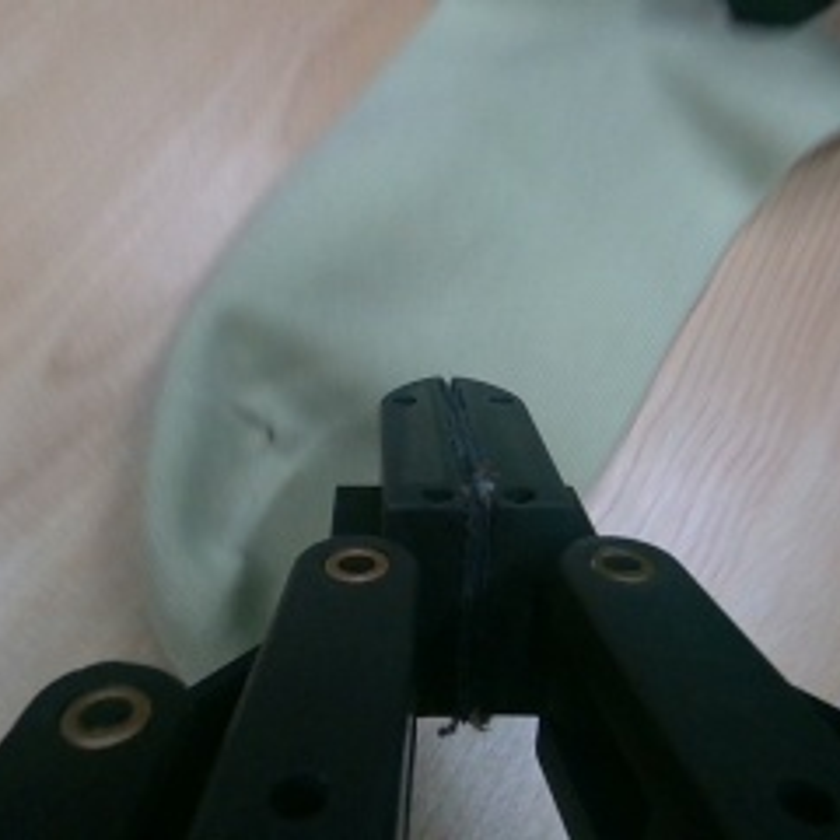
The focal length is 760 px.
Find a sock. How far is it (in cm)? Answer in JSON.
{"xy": [474, 246], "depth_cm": 13.3}
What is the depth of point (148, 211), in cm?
12.7
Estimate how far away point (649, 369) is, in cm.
12.8
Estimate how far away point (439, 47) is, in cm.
15.3
